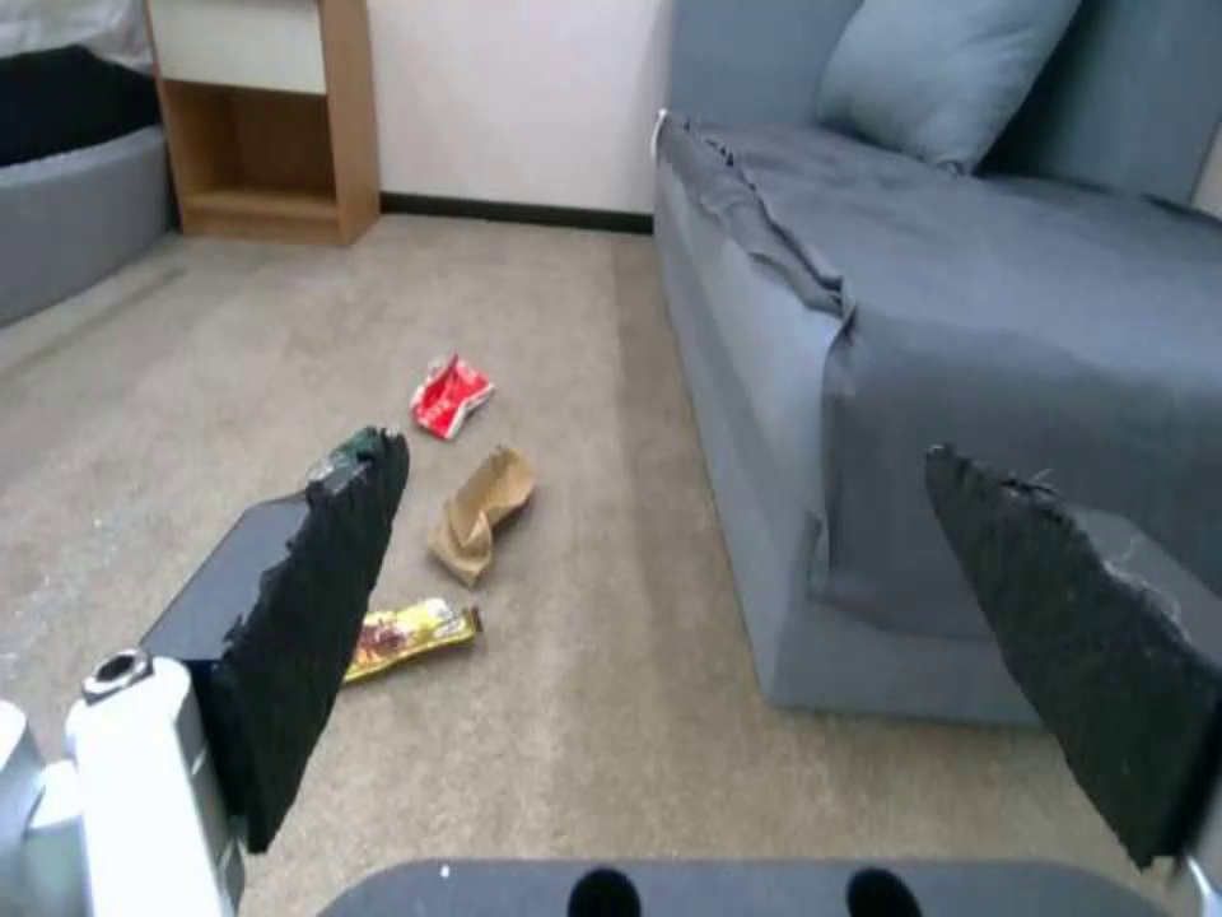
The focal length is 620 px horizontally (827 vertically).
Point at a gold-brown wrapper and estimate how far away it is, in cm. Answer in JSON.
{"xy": [409, 632], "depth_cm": 62.7}
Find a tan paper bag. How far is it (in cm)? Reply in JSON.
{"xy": [498, 488], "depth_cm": 78.5}
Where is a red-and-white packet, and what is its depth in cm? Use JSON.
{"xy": [456, 386], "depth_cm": 99.6}
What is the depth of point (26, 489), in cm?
76.0
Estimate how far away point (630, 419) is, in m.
1.030
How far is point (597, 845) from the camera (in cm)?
49.7
